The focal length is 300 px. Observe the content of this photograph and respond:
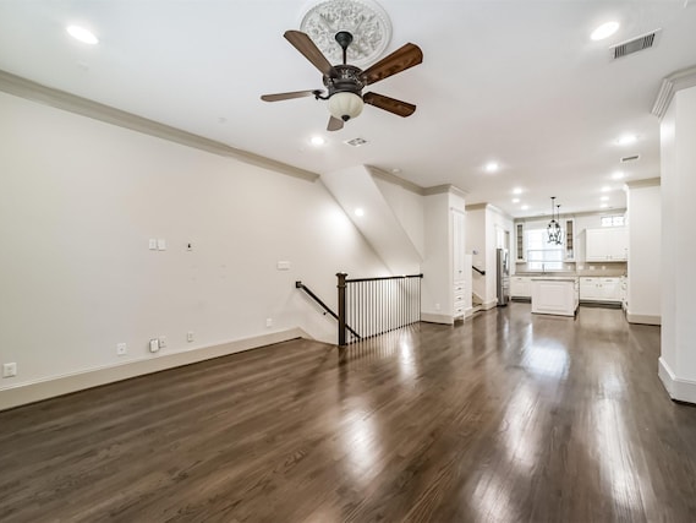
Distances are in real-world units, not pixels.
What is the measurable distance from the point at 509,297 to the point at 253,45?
9957 mm

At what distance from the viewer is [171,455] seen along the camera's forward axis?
2.15 metres

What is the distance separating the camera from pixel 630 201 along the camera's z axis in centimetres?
609

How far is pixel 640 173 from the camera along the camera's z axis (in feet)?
17.6

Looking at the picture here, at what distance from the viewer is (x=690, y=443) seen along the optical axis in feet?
6.63

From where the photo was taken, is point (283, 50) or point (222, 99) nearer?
point (283, 50)

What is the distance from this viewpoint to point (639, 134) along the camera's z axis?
145 inches

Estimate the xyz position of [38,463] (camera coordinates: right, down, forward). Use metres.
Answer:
(-2.02, 1.33, 2.10)

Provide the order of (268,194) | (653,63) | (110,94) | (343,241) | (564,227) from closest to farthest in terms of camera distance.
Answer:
(653,63) < (110,94) < (268,194) < (343,241) < (564,227)

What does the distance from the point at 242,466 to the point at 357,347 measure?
2.92m

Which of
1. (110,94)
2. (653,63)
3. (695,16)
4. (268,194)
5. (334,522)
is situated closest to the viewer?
(334,522)

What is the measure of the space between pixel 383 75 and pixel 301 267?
3677 millimetres

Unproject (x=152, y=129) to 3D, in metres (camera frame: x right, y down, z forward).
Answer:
(-2.32, -1.58, 3.74)

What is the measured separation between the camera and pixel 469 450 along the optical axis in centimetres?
205

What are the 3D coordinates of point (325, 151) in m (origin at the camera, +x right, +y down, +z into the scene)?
(-0.30, -1.62, 4.46)

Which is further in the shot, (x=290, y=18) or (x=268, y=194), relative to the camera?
(x=268, y=194)

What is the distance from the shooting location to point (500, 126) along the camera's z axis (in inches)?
140

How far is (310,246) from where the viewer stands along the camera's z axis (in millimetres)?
5514

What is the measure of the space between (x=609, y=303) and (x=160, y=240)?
11.5 meters

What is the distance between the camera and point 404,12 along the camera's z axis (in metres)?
1.97

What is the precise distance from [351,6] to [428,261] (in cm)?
537

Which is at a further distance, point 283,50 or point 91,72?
point 91,72

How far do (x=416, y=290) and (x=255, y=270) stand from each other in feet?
12.2
